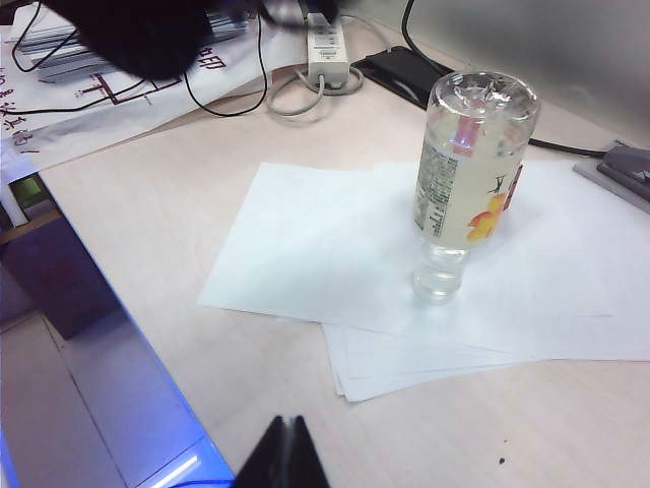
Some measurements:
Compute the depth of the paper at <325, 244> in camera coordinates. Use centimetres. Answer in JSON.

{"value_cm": 47.0}

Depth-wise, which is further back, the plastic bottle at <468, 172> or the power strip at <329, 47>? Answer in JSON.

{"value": "power strip"}

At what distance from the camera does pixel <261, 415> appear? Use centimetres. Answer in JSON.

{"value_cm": 35.3}

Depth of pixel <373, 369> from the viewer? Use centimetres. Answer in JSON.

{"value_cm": 37.7}

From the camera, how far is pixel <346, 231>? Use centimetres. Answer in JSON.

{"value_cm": 48.2}

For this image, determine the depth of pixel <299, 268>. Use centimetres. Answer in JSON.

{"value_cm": 44.9}

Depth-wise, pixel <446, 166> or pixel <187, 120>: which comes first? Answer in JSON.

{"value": "pixel <446, 166>"}

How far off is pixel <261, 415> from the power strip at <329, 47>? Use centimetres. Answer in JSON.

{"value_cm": 52.6}

